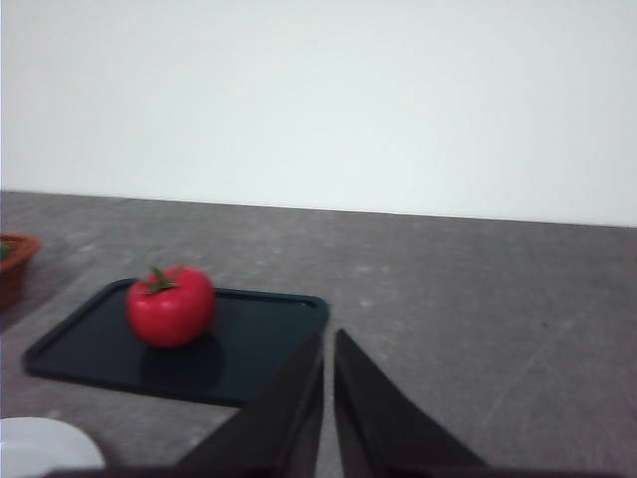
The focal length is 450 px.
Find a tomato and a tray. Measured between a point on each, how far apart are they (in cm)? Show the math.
Tomato: at (171, 304), depth ≈ 40.4 cm
Tray: at (257, 331), depth ≈ 45.5 cm
Gap in the image plane ≈ 7.7 cm
Depth gap = 45.5 - 40.4 = 5.1 cm
Total distance = √(gap in the image plane² + depth gap²) = √(7.7² + 5.1²) = 9.2 cm
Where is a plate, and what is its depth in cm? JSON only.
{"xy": [38, 447], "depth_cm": 32.8}
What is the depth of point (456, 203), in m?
0.715
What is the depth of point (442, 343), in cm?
43.9
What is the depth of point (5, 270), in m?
0.475
